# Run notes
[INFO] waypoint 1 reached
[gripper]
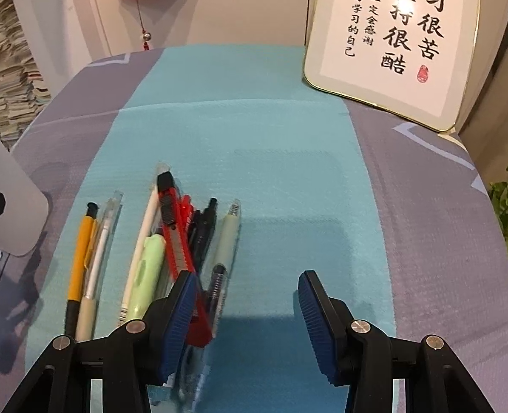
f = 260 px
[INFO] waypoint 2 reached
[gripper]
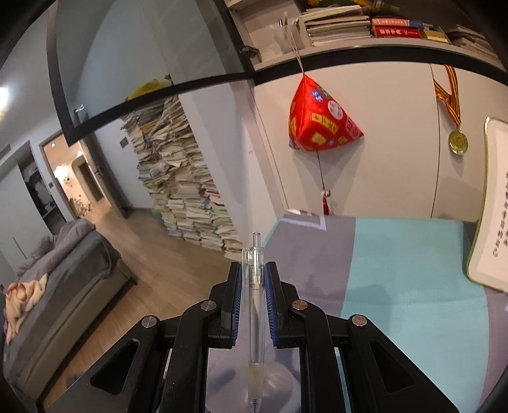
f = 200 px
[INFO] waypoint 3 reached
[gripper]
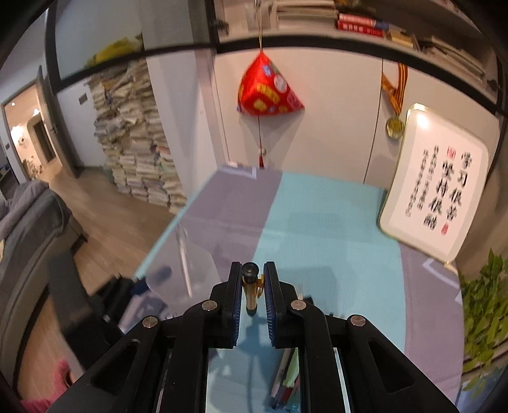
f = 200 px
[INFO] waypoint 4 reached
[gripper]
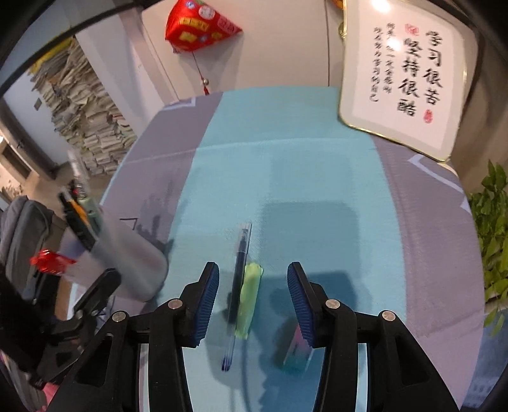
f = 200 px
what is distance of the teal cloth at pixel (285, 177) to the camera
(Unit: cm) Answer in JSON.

{"answer_cm": 21.5}

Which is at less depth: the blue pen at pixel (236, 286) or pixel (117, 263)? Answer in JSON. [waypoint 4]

{"answer": "pixel (117, 263)"}

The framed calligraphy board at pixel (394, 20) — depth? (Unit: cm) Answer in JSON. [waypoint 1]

{"answer_cm": 20.0}

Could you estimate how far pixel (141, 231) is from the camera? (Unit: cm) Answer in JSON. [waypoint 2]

{"answer_cm": 197.8}

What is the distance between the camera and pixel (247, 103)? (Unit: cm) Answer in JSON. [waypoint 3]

{"answer_cm": 41.3}

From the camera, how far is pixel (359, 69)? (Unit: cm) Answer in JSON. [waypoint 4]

{"answer_cm": 17.8}

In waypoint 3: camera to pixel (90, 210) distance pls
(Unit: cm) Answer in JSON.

{"answer_cm": 132.8}

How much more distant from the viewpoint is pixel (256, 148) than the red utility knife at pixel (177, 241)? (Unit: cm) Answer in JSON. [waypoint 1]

{"answer_cm": 6.5}

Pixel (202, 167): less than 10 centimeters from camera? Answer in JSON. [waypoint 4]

{"answer": false}

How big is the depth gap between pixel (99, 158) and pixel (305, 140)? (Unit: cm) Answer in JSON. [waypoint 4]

{"answer_cm": 79.2}

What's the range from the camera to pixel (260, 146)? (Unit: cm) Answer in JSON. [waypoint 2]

{"answer_cm": 58.6}

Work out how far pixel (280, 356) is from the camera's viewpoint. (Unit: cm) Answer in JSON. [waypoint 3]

{"answer_cm": 19.0}

